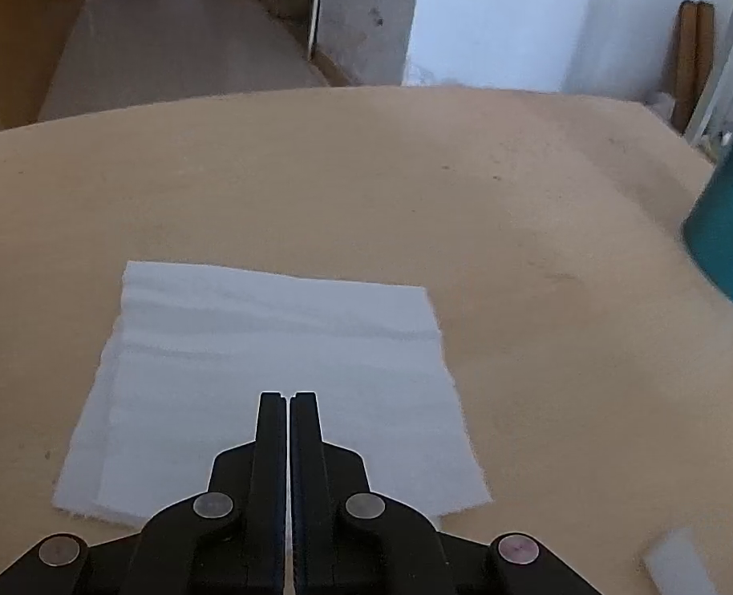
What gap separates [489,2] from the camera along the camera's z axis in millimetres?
1338

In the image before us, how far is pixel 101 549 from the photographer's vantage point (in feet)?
0.21

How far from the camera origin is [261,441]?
99 mm

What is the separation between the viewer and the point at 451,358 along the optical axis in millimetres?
187

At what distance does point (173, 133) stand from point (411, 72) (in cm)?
137.4

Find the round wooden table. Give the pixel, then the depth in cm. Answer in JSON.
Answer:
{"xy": [523, 220], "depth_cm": 25.7}

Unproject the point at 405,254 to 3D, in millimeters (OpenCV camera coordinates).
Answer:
(18, -19, 221)

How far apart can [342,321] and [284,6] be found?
2.82 metres

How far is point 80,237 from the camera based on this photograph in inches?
7.60

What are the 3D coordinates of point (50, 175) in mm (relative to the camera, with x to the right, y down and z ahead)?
(-165, -65, 217)

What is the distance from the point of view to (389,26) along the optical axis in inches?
56.99

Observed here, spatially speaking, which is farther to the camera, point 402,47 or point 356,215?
point 402,47

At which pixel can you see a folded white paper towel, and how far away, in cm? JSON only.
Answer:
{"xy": [282, 364], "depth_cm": 16.9}

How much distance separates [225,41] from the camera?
7.305 ft

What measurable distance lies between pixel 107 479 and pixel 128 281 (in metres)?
0.08

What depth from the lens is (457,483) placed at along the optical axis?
0.15 metres

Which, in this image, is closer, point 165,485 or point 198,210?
point 165,485

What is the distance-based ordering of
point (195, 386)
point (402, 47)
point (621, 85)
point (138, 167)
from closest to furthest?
1. point (195, 386)
2. point (138, 167)
3. point (402, 47)
4. point (621, 85)

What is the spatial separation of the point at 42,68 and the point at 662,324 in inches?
88.70
